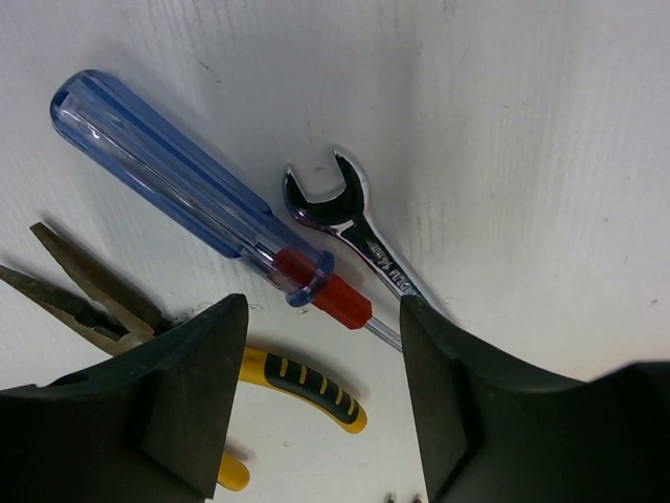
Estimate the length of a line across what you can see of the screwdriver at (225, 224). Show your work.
True size ≈ 2.3 cm
Edges: (210, 245), (251, 190)
Apparent size = √((251 - 210)² + (245 - 190)²) = 69 px
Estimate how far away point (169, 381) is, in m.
0.081
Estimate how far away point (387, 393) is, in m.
0.204
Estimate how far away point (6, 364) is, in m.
0.178
